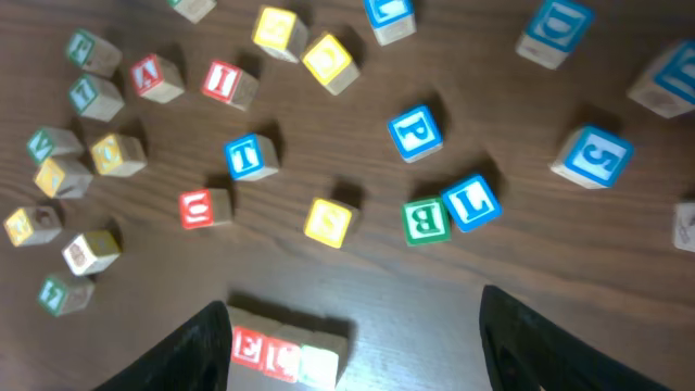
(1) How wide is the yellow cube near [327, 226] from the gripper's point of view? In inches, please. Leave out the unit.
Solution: 1.2
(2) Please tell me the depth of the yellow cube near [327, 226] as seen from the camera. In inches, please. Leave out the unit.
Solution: 10.5
